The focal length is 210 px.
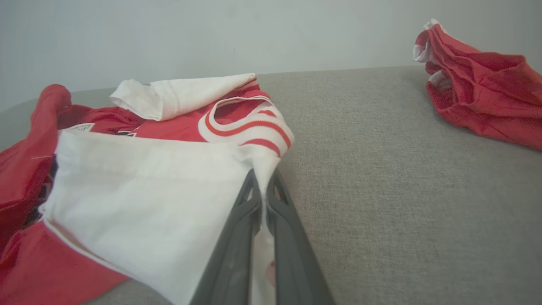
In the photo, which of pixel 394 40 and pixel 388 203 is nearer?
pixel 388 203

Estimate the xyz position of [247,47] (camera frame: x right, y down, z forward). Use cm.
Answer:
(-5.9, -27.7, 47.1)

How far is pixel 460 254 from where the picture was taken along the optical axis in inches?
4.77

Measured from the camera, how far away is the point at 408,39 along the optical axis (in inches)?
16.30

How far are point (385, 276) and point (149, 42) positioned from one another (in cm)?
64.3

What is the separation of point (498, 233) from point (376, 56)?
43.4cm

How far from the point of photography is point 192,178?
0.14 metres

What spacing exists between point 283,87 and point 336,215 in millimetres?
214

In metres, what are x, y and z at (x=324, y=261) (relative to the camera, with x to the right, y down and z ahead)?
(0.032, 0.058, 0.127)

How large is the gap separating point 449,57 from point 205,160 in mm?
249

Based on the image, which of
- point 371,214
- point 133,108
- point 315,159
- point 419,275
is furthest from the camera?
point 133,108

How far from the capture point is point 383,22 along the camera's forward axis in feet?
1.32

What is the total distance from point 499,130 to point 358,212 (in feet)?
0.51

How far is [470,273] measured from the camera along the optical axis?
0.11 meters

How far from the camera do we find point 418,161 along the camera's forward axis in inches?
6.74

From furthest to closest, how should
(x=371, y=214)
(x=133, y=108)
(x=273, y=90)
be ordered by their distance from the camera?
(x=273, y=90) > (x=133, y=108) > (x=371, y=214)

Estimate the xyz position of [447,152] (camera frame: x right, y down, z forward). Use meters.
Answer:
(0.151, -0.013, 0.175)

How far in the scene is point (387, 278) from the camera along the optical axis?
118mm

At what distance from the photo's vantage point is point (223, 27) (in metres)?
0.45

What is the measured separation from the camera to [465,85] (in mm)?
174

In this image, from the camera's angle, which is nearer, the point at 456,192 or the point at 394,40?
the point at 456,192

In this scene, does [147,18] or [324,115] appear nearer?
[324,115]

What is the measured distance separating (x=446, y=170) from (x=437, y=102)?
0.319 feet
